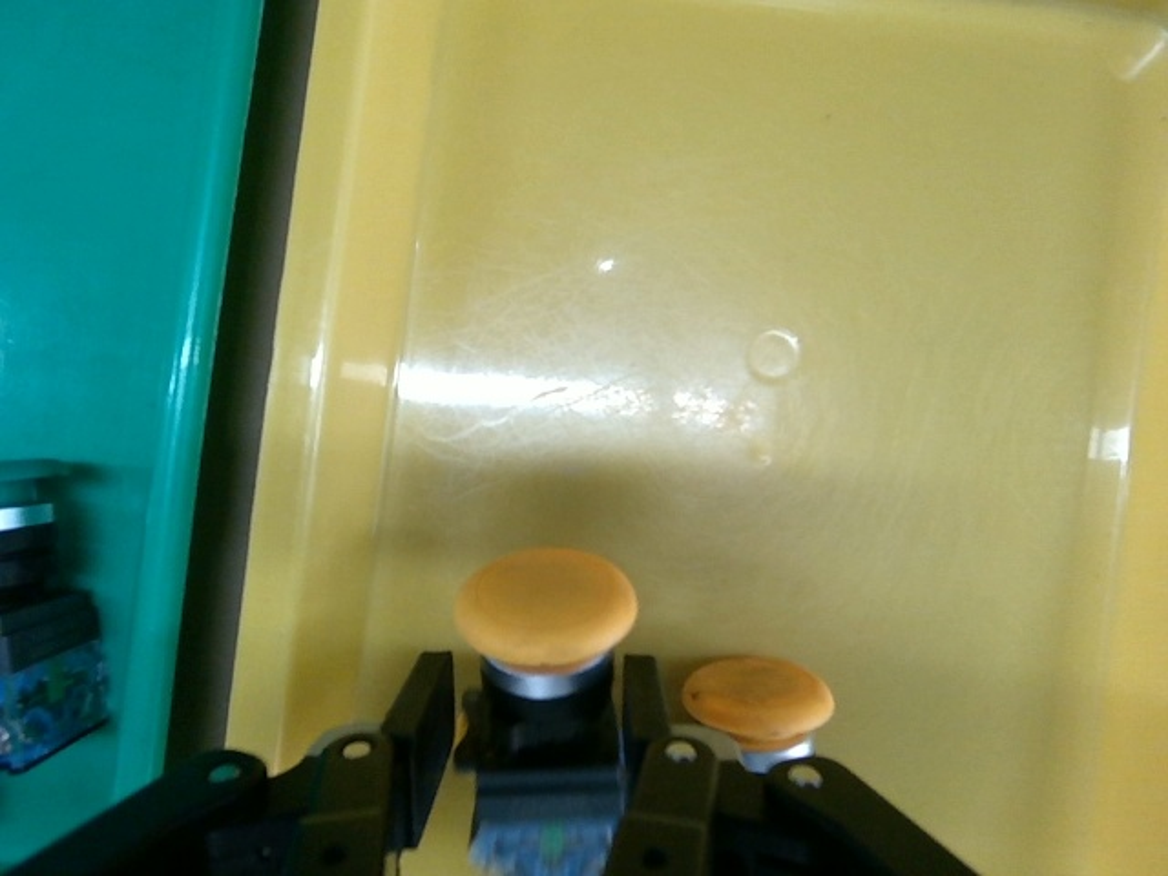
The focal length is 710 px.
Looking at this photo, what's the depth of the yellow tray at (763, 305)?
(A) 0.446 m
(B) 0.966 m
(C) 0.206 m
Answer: C
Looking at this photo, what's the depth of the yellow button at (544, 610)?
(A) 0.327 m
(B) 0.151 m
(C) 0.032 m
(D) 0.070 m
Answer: B
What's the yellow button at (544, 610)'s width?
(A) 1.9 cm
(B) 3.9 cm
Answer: B
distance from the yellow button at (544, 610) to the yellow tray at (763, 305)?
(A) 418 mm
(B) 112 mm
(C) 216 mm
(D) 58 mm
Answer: B
